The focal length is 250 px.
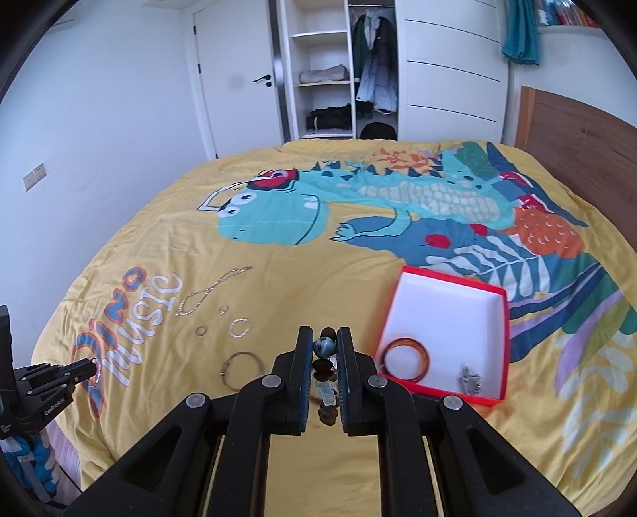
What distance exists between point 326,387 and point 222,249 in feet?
1.732

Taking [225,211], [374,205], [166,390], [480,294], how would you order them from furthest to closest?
[225,211]
[374,205]
[480,294]
[166,390]

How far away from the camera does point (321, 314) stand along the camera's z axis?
1.351ft

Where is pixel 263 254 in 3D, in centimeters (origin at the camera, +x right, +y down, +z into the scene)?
(-13.5, -3.7, 53.4)

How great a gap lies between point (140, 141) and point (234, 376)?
200.8cm

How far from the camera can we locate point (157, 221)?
0.728 metres

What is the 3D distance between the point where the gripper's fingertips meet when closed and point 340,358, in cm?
3.5

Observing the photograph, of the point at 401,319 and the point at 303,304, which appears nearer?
the point at 401,319

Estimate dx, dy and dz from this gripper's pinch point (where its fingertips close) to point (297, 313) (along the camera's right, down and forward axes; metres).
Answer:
(-0.047, 0.037, 0.288)

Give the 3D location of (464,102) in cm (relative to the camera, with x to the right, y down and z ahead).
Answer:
(87.3, -105.0, 107.3)

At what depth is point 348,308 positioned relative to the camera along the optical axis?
16.33 inches

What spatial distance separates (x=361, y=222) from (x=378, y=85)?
119.5 cm

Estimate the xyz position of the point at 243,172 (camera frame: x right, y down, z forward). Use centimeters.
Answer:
(-34.7, -42.3, 95.5)

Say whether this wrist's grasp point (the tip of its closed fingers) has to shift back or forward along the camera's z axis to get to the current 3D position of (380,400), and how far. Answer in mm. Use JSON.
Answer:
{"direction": "back", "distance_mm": 59}

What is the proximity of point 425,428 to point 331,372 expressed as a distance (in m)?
0.057

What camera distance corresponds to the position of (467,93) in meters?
1.022

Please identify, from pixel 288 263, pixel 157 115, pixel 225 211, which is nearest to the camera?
pixel 288 263

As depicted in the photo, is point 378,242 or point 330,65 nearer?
point 378,242

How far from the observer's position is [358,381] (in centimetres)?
8.0

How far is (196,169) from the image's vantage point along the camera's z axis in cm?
119.6

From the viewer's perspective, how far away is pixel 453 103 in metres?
1.098

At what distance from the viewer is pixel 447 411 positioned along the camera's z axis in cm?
6.0

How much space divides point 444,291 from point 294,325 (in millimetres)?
276

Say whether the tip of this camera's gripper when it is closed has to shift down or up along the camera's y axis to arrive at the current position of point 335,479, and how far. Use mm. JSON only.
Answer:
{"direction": "down", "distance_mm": 220}

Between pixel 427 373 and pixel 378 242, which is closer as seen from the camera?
pixel 427 373

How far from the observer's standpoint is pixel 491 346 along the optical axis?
323mm

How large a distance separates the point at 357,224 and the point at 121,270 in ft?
2.286
